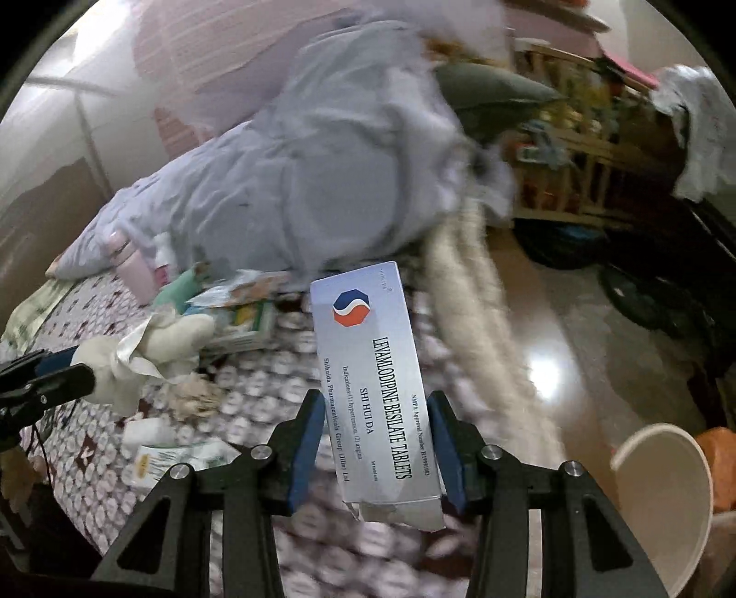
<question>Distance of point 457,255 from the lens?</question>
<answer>24.4 centimeters</answer>
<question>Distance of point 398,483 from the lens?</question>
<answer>9.8 centimeters</answer>
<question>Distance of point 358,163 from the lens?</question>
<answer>23.8 centimeters</answer>
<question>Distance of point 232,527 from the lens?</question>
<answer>4.6 centimeters</answer>
